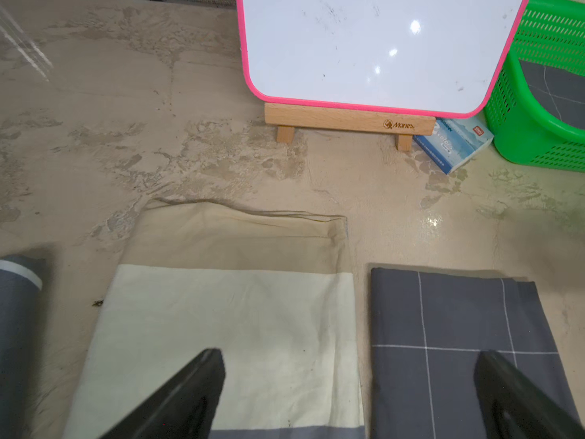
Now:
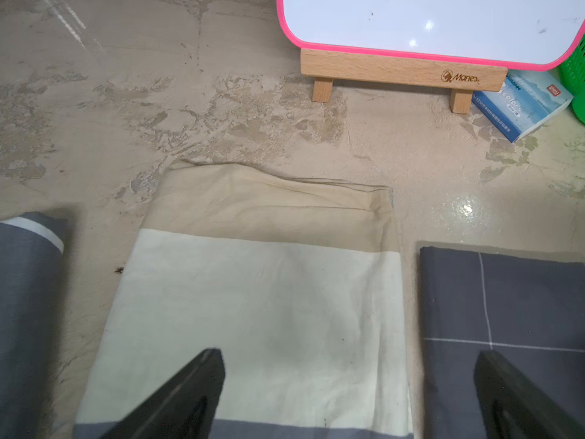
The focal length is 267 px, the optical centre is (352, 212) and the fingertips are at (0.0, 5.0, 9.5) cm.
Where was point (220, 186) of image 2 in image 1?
[193, 222]
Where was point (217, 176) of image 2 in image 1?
[190, 214]
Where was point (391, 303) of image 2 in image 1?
[345, 316]
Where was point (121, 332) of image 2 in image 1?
[102, 359]
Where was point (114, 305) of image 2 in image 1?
[95, 335]
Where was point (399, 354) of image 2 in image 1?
[352, 359]
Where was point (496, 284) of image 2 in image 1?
[432, 298]
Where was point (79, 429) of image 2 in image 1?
out of view
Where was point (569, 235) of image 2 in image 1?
[492, 251]
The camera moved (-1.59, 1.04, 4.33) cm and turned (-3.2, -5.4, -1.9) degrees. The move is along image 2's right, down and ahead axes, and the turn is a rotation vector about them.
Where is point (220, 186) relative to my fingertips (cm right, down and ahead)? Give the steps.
Same point in image 1: (193, 222)
Lens distortion: small, but non-square pixels can throw off triangulation
Depth ≈ 22.3 cm
Right of the camera ≈ -11.0 cm
Down from the camera ≈ -2.0 cm
Offset = (right, down, depth) - fingertips = (-11.0, -2.0, 22.3) - (0.0, 5.0, 9.5) = (-11.0, -7.0, 12.8) cm
Between the fingers? no
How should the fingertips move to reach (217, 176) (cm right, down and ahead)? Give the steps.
Same point in image 1: (190, 214)
Lens distortion: small, but non-square pixels can throw off triangulation
Depth ≈ 22.3 cm
Right of the camera ≈ -11.3 cm
Down from the camera ≈ -2.7 cm
Offset = (right, down, depth) - fingertips = (-11.3, -2.7, 22.3) - (0.0, 5.0, 9.5) = (-11.3, -7.7, 12.8) cm
Between the fingers? no
